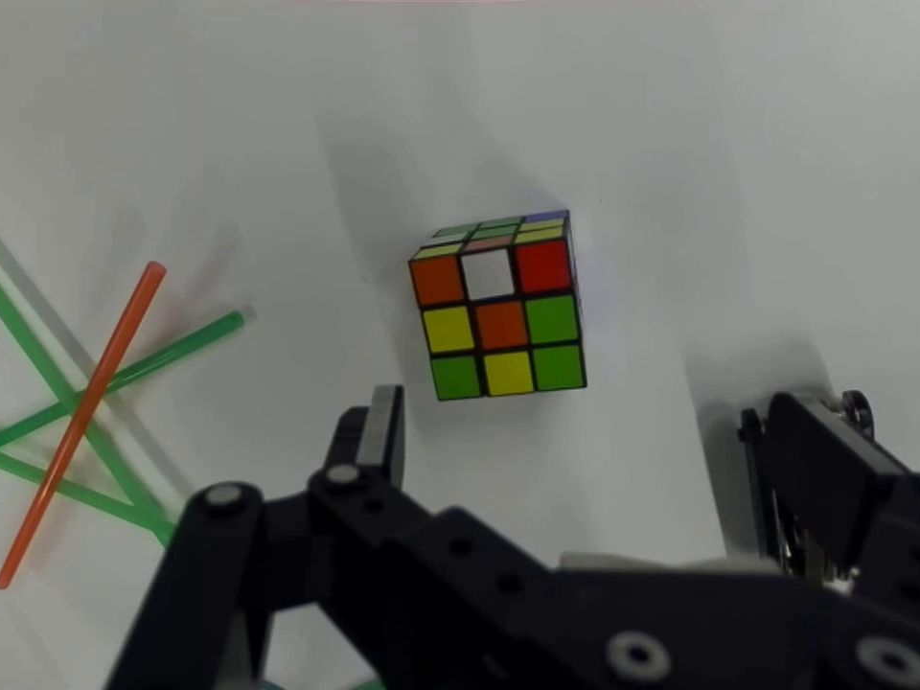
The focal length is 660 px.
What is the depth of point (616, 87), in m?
0.24
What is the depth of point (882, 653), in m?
0.07
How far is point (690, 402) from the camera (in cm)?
27.6
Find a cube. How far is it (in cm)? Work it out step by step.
Pixel: (493, 266)
Edges: (421, 315), (577, 298)
Size in the image = sqrt((577 - 421)**2 + (315 - 298)**2) = 157 px
True size ~ 5.3 cm
Distance from the camera = focal length * true size / size in the image = 660 * 5.3 / 157 = 22.3 cm
